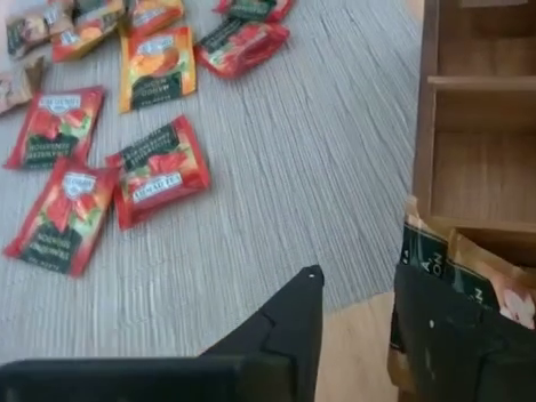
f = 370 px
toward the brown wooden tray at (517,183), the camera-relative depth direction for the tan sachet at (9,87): closer
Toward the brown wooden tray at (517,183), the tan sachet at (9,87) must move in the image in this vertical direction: down.
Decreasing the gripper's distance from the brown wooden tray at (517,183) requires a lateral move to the right.
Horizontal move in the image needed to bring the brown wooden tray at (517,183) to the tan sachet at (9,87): left.
